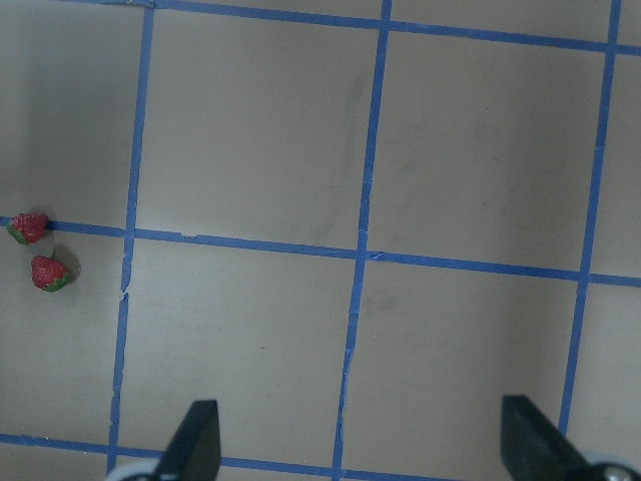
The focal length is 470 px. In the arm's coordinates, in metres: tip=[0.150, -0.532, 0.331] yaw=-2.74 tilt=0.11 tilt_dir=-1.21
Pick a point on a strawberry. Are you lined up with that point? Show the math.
Strawberry: at (25, 227)
Going straight down, the gripper lands at: (336, 299)
Offset right in the picture ≈ -0.308 m
Offset up in the picture ≈ 0.082 m
Picture right, in the arm's axes = (cos(yaw), sin(yaw)) = (cos(-2.74), sin(-2.74)) = (-0.920, -0.391)
Picture up, in the arm's axes = (-sin(yaw), cos(yaw)) = (0.391, -0.920)
Move = offset right × picture right + offset up × picture up = -0.308 × (-0.920, -0.391) + 0.082 × (0.391, -0.920) = (0.315, 0.045) m
Target = tip + move = (0.150, -0.532) + (0.315, 0.045) = (0.465, -0.487) m
Distance to move = √(0.315² + 0.045²) = 0.318 m
Lined up (within 0.02 m)? 0.318 ≥ 0.02, so no
